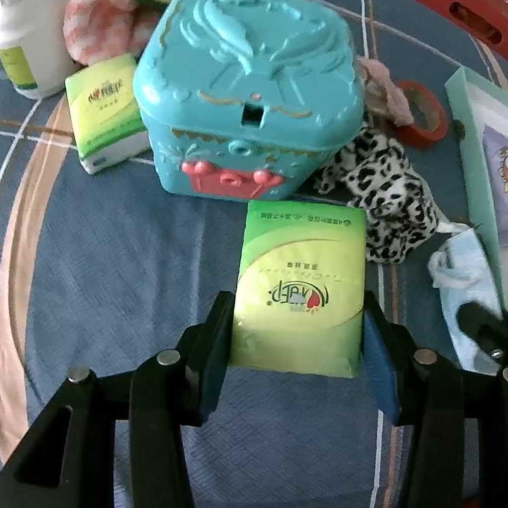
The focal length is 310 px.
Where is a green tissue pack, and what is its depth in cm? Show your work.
Location: (300, 272)
Edges: (293, 371), (308, 203)
Size in the image = sqrt((308 - 293)^2 + (371 - 203)^2) = 169 px
Physical size ≈ 6.2 cm
Depth = focal length * physical size / size in the image = 310 * 6.2 / 169 = 11.4 cm
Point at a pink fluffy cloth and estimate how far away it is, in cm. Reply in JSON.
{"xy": [106, 25], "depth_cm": 13.6}
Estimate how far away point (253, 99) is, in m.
0.086
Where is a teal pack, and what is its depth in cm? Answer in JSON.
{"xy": [248, 82], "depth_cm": 8.7}
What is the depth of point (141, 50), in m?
0.163
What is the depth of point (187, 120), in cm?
8.5
